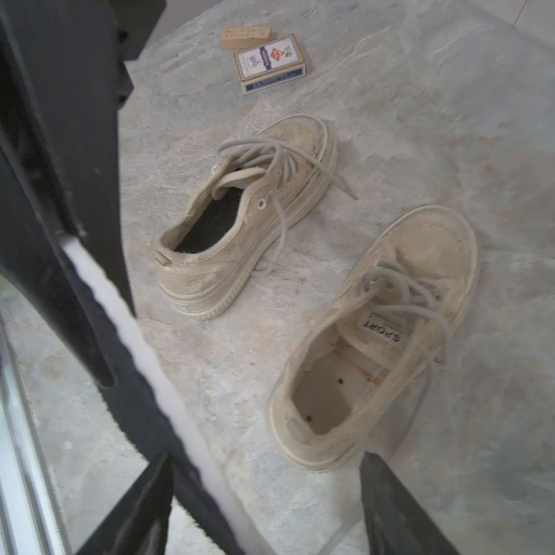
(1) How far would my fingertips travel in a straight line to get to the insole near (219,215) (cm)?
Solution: approx. 25.1 centimeters
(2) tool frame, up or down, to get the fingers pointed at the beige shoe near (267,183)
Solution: up
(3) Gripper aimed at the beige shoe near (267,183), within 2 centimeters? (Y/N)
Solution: N
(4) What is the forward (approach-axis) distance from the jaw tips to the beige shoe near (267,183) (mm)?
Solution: approx. 225 millimeters
